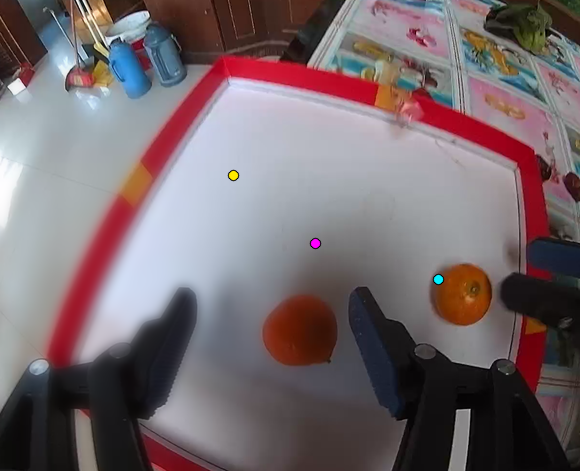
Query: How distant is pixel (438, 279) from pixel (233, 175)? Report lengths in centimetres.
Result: About 14.2 centimetres
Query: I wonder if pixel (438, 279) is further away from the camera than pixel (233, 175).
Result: Nope
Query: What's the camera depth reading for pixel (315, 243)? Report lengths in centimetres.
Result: About 16.6 centimetres
